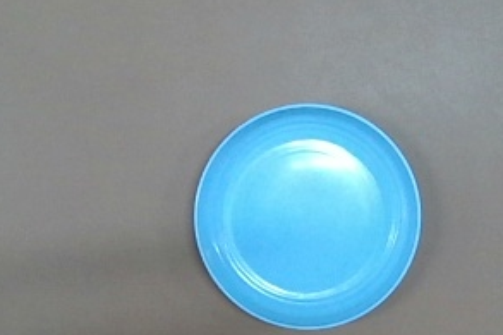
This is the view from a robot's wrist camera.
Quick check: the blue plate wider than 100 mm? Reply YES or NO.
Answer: YES
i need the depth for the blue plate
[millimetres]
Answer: 598 mm
